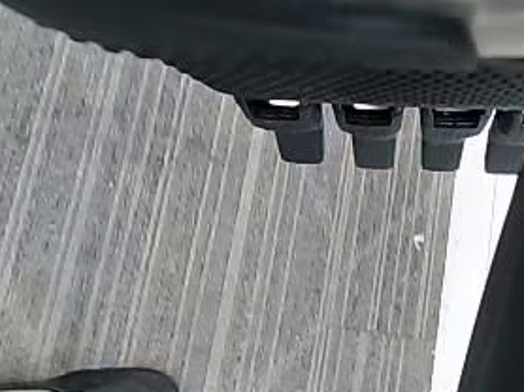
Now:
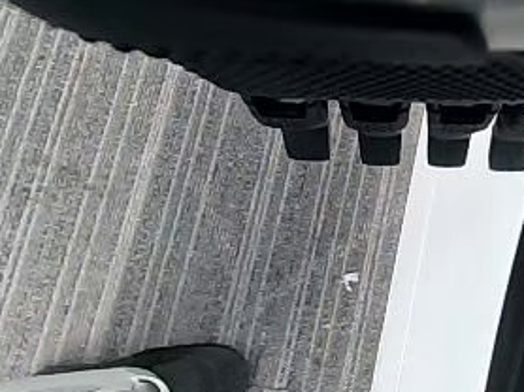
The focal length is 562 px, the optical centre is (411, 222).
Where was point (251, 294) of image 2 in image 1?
[346, 252]
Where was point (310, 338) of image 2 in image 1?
[391, 288]
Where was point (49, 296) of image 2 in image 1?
[185, 255]
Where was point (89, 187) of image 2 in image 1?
[211, 158]
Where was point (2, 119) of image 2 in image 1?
[132, 95]
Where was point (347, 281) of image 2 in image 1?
[416, 241]
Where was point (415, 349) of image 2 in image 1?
hidden
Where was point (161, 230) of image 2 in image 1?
[271, 198]
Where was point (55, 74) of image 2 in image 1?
hidden
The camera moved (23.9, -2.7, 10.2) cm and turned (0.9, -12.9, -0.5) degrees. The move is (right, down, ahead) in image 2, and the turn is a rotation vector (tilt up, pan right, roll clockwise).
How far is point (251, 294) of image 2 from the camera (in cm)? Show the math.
Same point in image 1: (346, 252)
Lens distortion: small
With the camera's turn undone = (346, 252) rotated by (-0.9, 12.9, 0.5) degrees = (473, 261)
Parallax in x = 473 - 251 = 222 px
Pixels from centre = 473 - 411 = 62 px
Depth = (focal length · move right - pixels from centre · move ahead) / parallax = (562 · 23.9 - 62 · 10.2) / 222 = (13431.8 - 632.4) / 222 = 12799.4 / 222 = 57.7 cm
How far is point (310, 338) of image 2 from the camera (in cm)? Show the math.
Same point in image 1: (391, 288)
Lens distortion: small
With the camera's turn undone = (391, 288) rotated by (-0.9, 12.9, 0.5) degrees = (518, 299)
Parallax in x = 518 - 310 = 208 px
Pixels from centre = 518 - 411 = 107 px
Depth = (focal length · move right - pixels from centre · move ahead) / parallax = (562 · 23.9 - 107 · 10.2) / 208 = (13431.8 - 1091.4) / 208 = 12340.4 / 208 = 59.3 cm
